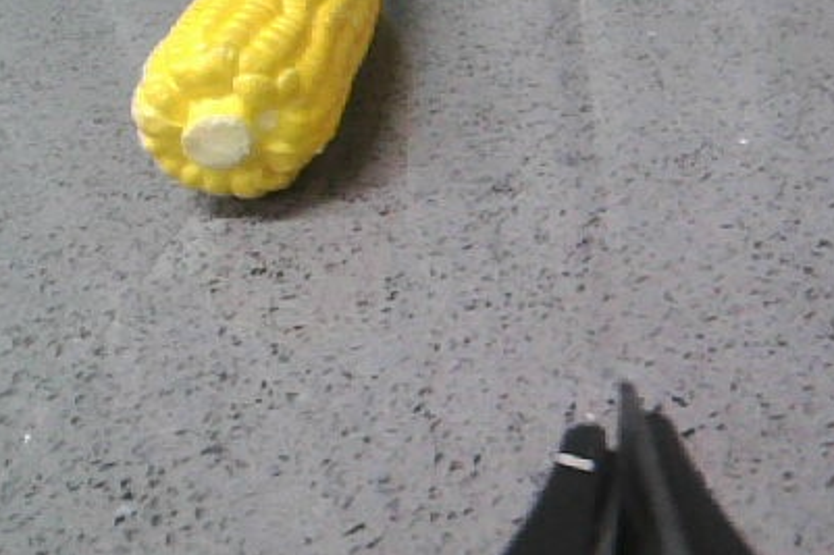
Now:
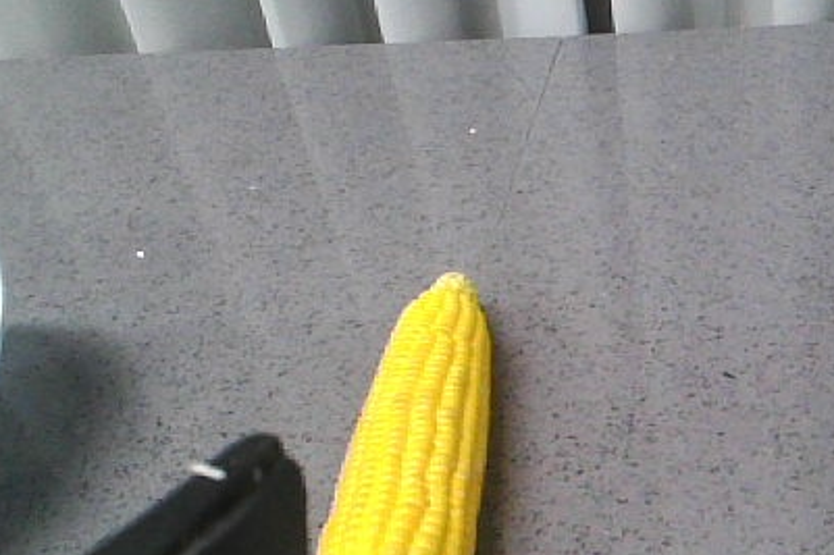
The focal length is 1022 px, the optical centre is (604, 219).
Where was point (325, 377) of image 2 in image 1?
hidden
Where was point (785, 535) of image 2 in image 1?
[722, 94]
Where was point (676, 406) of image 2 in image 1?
[602, 18]
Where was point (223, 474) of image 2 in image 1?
on the gripper
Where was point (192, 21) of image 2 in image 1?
out of view
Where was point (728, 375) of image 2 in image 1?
out of view
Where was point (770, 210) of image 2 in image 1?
out of view
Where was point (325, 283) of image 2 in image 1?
out of view
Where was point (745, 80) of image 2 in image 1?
out of view
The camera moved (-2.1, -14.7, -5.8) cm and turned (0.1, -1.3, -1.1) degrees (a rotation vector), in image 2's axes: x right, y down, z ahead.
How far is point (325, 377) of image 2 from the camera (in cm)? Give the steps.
Match in image 1: hidden, so can't triangulate
Estimated depth: about 45.4 cm
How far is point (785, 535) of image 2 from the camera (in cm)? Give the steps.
Match in image 1: (722, 94)
Lens distortion: small
Without the rotation = (722, 94) rotated by (-0.1, 1.3, 1.1) degrees = (748, 98)
Parallax in y = 98 - 535 = -437 px
Pixels from centre = 98 - 219 = -121 px
Depth = (focal length * move down - pixels from centre * move ahead) / parallax = (1022 * (-14.7) - (-121) * (-5.8)) / (-437) = (-15023.4 - 701.8) / (-437) = -15725.2 / (-437) = 36.0 cm
